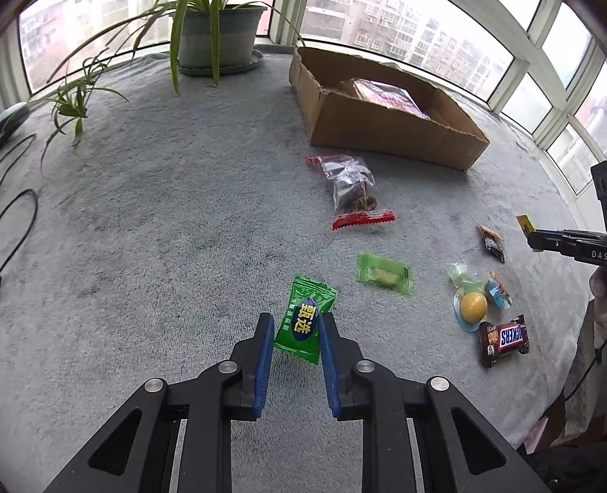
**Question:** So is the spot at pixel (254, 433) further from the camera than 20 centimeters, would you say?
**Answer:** no

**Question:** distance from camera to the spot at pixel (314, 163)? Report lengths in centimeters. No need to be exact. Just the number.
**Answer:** 21

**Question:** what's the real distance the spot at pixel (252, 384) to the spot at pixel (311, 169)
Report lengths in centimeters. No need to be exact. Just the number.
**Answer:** 19

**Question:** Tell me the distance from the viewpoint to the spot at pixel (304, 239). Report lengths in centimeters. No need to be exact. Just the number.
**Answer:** 18

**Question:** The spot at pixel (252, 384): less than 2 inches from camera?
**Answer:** no

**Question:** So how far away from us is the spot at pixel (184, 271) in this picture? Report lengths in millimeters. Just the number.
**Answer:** 145

